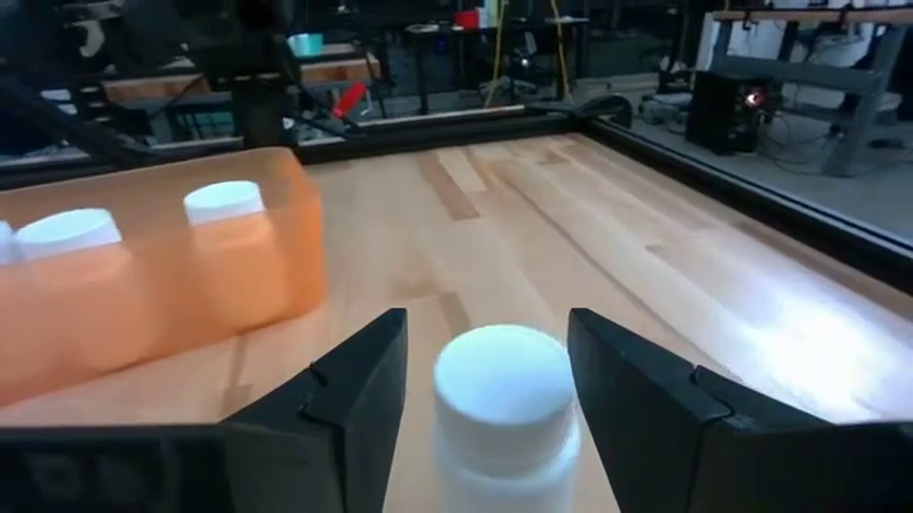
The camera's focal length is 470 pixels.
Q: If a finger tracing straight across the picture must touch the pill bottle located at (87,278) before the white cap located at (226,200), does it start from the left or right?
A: Left
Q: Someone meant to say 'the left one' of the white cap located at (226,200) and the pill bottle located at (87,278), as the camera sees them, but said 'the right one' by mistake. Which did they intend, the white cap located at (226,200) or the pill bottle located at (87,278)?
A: The pill bottle
